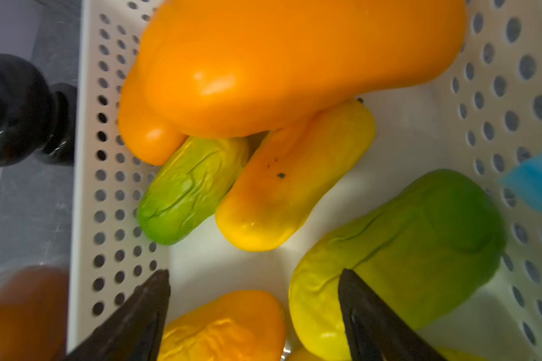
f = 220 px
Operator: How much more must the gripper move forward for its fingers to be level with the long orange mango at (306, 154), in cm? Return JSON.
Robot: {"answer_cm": 5.2}
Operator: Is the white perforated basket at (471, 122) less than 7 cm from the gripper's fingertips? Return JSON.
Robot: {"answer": false}
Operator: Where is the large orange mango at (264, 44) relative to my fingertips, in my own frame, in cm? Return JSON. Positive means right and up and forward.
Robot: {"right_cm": 0.4, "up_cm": 8.7, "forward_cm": 2.8}
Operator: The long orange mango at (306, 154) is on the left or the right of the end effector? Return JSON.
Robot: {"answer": "right"}
